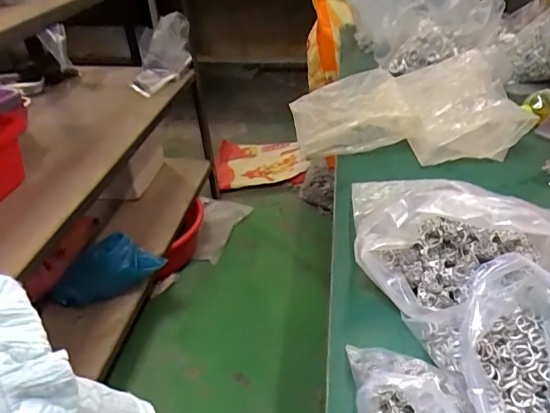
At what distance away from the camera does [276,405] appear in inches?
47.73

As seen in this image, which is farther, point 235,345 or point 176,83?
point 235,345

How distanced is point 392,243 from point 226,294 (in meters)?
1.091

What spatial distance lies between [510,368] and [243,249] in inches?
52.40

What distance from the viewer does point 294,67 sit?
2297 millimetres

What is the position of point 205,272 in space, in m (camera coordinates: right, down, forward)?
(-0.235, 0.225, 1.616)

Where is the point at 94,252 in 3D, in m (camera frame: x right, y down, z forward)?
(-0.452, 0.116, 1.209)

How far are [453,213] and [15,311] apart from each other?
0.412 m

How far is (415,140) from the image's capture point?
82.2 cm

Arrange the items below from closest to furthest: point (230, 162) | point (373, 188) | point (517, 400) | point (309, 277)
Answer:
point (517, 400) < point (373, 188) < point (309, 277) < point (230, 162)

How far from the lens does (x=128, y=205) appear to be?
1618mm

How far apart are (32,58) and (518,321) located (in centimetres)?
207.9

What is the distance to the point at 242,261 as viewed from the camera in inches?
65.80

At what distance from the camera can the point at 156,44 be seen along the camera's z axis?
4.473ft

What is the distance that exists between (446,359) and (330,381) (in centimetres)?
12.3

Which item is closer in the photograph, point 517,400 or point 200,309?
point 517,400

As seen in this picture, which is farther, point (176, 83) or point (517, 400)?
point (176, 83)

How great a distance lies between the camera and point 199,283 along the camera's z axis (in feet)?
5.201

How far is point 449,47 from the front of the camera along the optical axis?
42.72 inches

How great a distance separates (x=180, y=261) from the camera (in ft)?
5.141

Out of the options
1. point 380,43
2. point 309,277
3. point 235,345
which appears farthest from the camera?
point 309,277

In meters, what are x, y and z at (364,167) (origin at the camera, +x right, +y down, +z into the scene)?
(0.157, -0.068, 0.820)

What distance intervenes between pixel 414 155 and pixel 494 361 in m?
0.439
